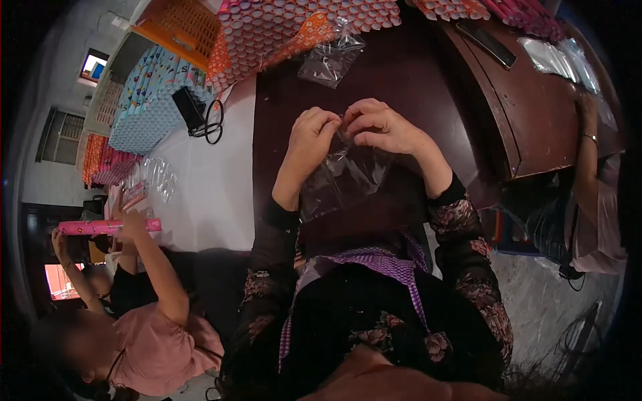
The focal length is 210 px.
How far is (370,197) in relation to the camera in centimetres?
51.7

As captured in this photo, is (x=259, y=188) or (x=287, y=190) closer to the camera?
(x=287, y=190)

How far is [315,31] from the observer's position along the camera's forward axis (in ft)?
1.31

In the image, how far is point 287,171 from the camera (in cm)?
29.8

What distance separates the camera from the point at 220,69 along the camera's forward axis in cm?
49.3

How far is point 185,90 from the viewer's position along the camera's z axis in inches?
20.93

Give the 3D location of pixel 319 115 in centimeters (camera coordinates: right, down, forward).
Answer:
(-0.1, -13.1, 29.5)

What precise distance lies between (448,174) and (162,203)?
3.159ft

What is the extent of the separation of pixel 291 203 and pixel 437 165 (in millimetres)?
239

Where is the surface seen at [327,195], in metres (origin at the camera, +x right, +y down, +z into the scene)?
(0.015, -0.013, 0.442)

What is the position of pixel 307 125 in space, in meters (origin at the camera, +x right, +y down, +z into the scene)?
(-0.019, -0.109, 0.285)

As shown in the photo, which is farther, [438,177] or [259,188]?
[259,188]

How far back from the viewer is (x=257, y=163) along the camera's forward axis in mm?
521

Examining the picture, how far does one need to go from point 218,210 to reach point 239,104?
0.34 m

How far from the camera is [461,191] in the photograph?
0.28m

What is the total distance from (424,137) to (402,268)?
0.697 feet

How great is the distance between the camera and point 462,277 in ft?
0.75

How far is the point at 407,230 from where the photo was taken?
1.803ft

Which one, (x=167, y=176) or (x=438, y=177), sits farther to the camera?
(x=167, y=176)

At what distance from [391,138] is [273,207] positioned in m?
0.23

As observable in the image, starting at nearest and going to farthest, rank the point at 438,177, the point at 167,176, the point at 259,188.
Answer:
1. the point at 438,177
2. the point at 259,188
3. the point at 167,176

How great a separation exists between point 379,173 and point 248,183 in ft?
1.09

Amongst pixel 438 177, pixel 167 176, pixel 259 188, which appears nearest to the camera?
pixel 438 177
